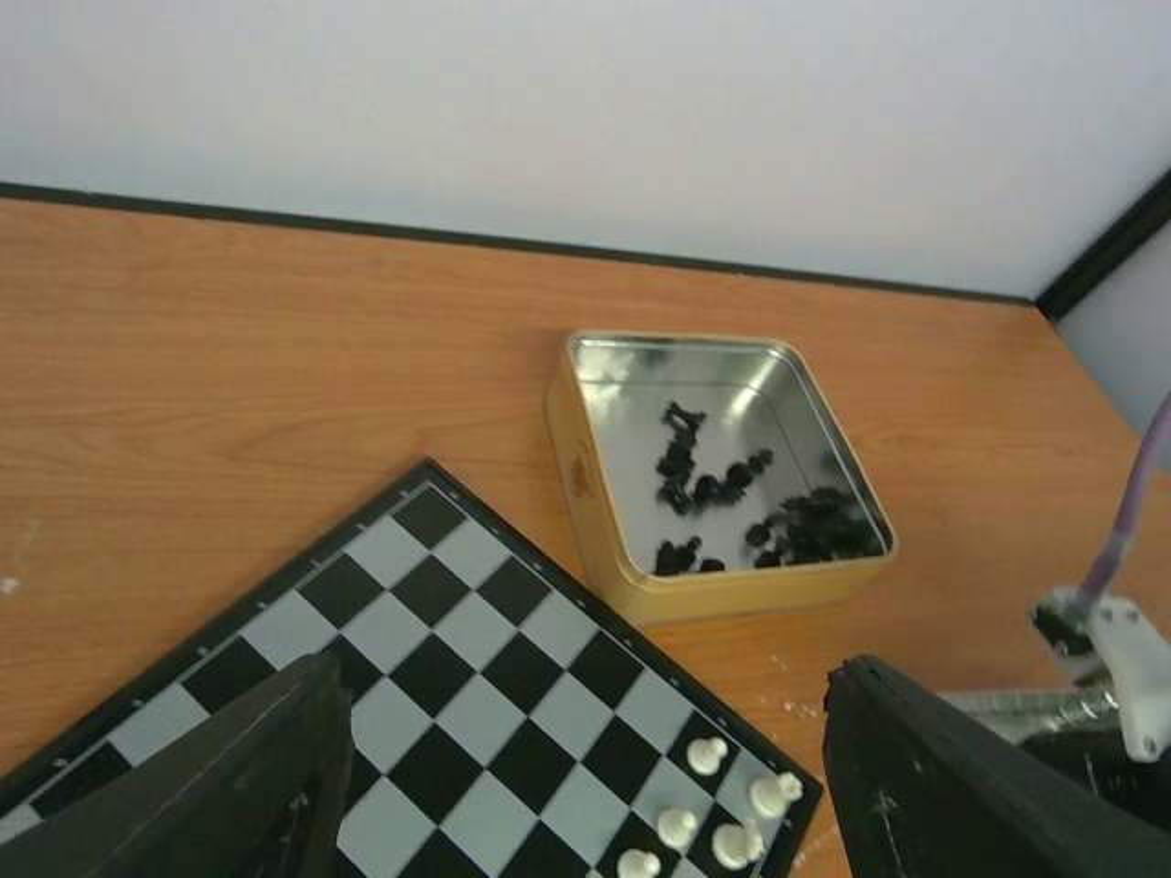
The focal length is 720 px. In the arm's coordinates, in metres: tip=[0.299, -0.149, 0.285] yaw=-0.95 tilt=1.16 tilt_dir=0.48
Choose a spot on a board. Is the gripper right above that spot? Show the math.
Board: pixel (526, 727)
Spot straight below the gripper: below the picture
Error right in the picture ~ 0.047 m
Error up in the picture ~ 0.082 m
Picture right, in the arm's axes = (cos(yaw), sin(yaw)) = (cos(-0.95), sin(-0.95)) = (0.582, -0.813)
Picture up, in the arm's axes = (-sin(yaw), cos(yaw)) = (0.813, 0.582)
Move = error right * picture right + error up * picture up = 0.047 * (0.582, -0.813) + 0.082 * (0.813, 0.582) = (0.094, 0.010) m
New position = tip + move = (0.299, -0.149) + (0.094, 0.010) = (0.393, -0.139) m
Length of the move = sqrt(0.094**2 + 0.010**2) = 0.095 m
Lined up (within 0.02 m)? 0.095 >= 0.02, so no
